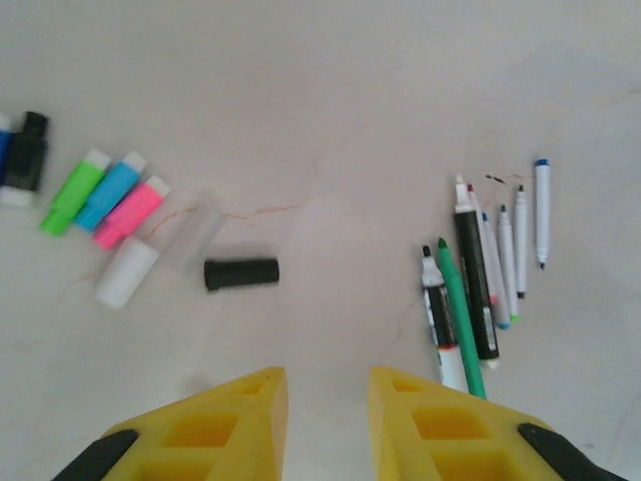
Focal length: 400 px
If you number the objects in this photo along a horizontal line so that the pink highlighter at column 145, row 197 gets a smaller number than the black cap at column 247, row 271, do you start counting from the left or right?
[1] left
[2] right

1

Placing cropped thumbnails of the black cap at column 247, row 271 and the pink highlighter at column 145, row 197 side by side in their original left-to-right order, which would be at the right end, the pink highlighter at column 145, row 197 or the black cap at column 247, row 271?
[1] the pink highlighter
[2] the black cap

2

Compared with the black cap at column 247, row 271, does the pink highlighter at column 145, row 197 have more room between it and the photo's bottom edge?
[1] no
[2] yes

2

